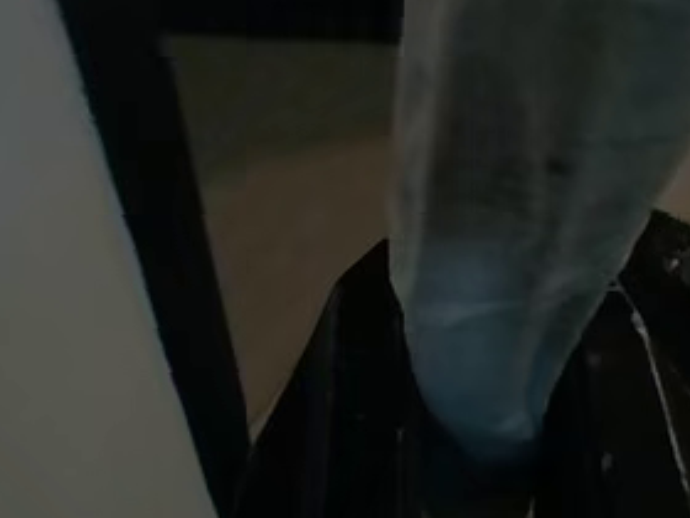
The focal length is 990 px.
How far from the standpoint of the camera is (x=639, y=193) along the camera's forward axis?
61 mm

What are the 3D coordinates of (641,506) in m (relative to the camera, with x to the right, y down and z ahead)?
(0.020, 0.017, 0.068)

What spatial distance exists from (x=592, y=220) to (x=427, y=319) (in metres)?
0.014

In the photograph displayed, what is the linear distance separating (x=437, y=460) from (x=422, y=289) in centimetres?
1.7

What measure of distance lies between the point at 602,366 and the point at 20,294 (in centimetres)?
26.6

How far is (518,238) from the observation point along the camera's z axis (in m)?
0.063

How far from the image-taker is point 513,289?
0.066 m

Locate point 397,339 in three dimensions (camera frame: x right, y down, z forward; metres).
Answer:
(0.004, 0.006, 0.075)

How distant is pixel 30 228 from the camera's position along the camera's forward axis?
0.304 m

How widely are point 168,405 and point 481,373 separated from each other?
35.0 cm

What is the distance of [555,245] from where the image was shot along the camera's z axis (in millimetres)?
63

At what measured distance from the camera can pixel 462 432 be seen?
7.7 centimetres

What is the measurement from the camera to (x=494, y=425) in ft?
0.250

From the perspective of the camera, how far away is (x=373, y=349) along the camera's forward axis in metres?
0.075

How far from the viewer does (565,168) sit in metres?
0.059

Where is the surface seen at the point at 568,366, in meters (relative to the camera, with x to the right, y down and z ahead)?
(0.018, 0.008, 0.076)
